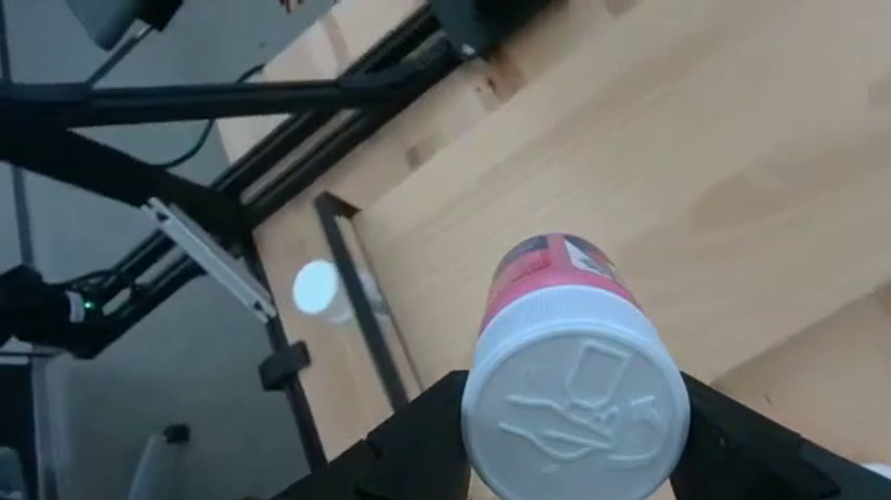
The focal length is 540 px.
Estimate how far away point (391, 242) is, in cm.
32.7
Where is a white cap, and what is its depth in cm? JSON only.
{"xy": [575, 395], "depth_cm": 8.7}
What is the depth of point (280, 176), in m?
0.562
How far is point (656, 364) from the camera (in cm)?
8.6
